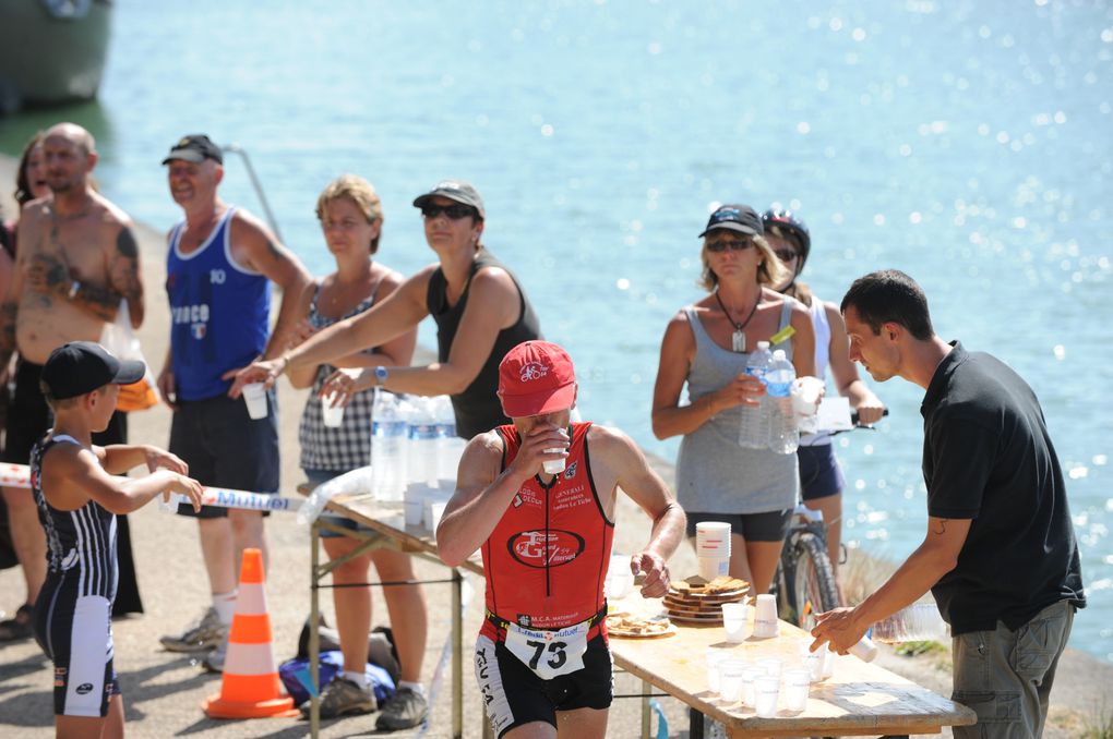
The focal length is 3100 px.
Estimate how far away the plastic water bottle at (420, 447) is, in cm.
1288.3
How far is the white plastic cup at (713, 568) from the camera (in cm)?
1046.9
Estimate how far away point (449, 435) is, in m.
12.961
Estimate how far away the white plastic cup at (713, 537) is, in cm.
1052.3
